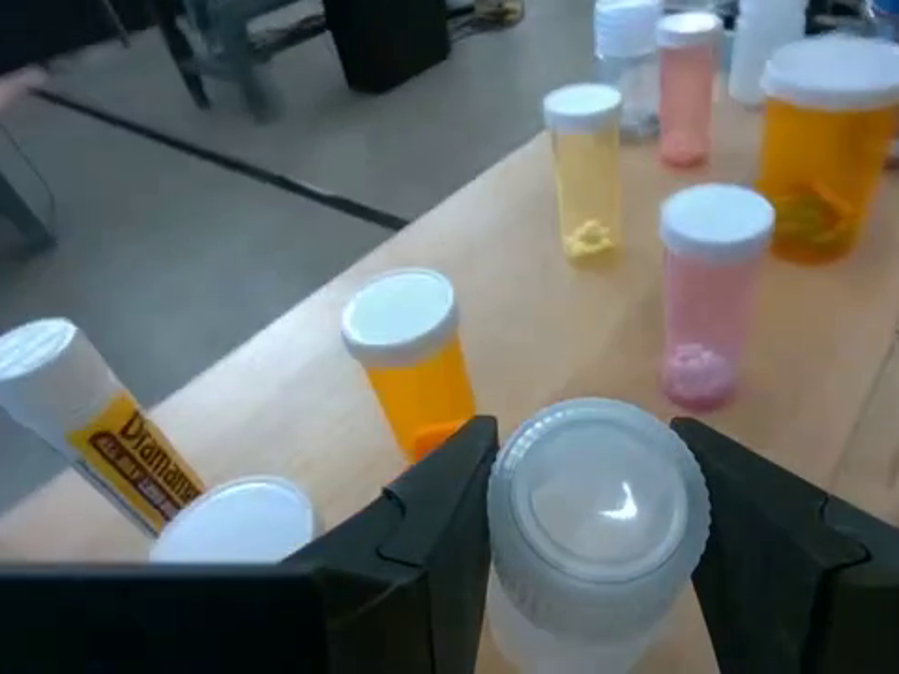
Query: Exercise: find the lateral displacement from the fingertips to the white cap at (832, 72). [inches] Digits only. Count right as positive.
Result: 3.3
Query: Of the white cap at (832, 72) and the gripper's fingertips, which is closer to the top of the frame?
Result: The white cap at (832, 72)
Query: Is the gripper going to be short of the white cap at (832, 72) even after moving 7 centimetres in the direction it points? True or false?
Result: True
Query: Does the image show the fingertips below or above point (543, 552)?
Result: Above
